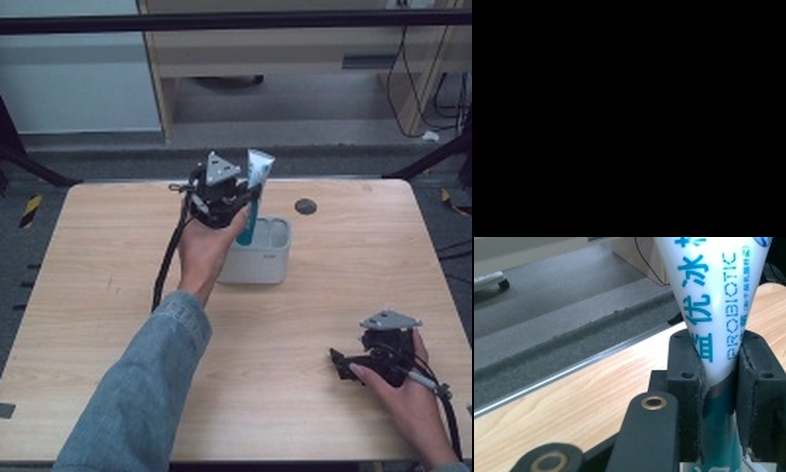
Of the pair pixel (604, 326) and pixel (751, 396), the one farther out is pixel (604, 326).
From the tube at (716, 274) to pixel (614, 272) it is 71.3 inches.
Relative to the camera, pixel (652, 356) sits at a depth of 15.4 inches.
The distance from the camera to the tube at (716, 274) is 2.9 inches.
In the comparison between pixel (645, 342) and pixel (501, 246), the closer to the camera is pixel (645, 342).
